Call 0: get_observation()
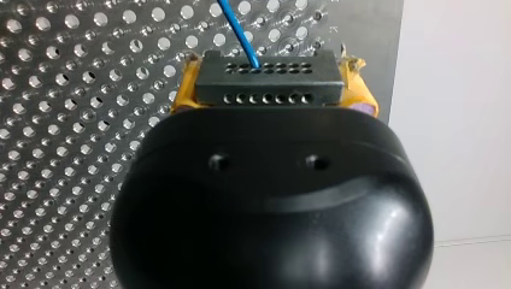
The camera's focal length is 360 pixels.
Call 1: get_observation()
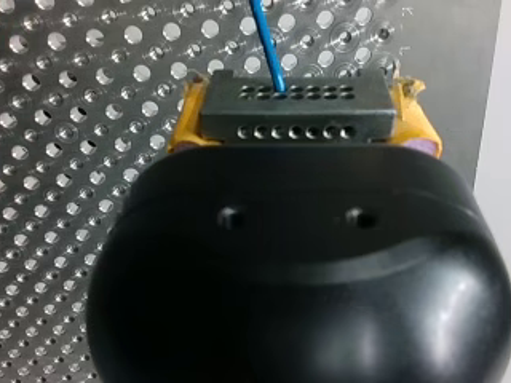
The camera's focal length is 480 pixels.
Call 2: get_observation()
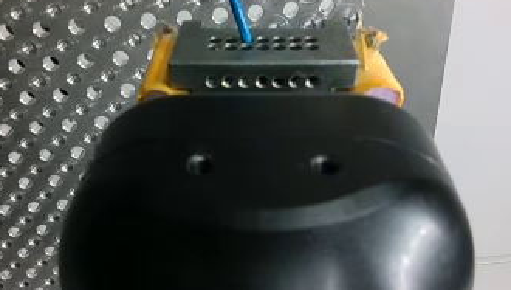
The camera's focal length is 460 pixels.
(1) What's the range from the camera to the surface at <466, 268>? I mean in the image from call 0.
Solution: Measured from the camera, the surface at <466, 268> is 58.4 centimeters away.
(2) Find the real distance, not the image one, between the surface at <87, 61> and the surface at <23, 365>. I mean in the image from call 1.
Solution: Going straight from the surface at <87, 61> to the surface at <23, 365> covers 21.2 centimeters.
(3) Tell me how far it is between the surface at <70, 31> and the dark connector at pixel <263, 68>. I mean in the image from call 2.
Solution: Taking depth into account, the surface at <70, 31> and the dark connector at pixel <263, 68> are 18.5 centimeters apart.
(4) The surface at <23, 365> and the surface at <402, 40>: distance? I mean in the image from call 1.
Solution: The distance of the surface at <23, 365> from the surface at <402, 40> is about 31.9 centimeters.
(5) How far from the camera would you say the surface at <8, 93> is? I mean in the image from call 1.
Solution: The surface at <8, 93> has a depth from the camera of 26.3 centimeters.
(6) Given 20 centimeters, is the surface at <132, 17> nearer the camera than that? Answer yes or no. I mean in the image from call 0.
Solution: no
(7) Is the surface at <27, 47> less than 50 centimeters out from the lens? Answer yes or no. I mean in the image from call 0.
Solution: yes
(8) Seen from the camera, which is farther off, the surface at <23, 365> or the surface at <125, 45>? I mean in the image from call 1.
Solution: When the surface at <23, 365> and the surface at <125, 45> are compared by camera distance, the farther is the surface at <23, 365>.
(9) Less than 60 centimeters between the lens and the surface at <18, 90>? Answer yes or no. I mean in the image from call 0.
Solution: yes
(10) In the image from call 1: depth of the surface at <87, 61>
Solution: From where the picture was taken, the surface at <87, 61> is about 25.7 centimeters away.
